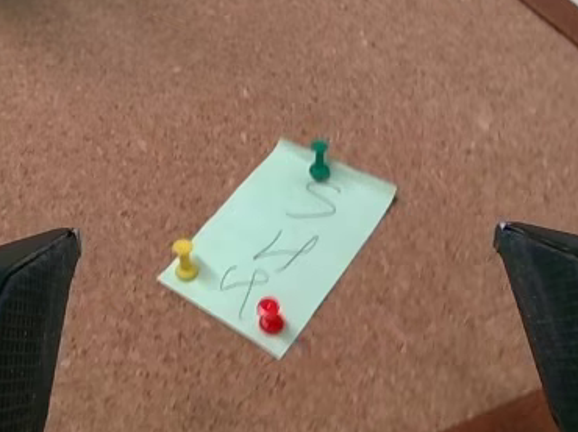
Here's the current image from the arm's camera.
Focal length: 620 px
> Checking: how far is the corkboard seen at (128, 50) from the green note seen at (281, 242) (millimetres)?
129 millimetres
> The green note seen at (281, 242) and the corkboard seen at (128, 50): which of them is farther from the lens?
the corkboard
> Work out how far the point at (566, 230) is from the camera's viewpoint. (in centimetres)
21.2 centimetres
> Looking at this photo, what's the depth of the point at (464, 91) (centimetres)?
25.3 centimetres
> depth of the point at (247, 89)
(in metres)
0.257 metres
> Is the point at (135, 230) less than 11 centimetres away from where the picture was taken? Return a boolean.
false
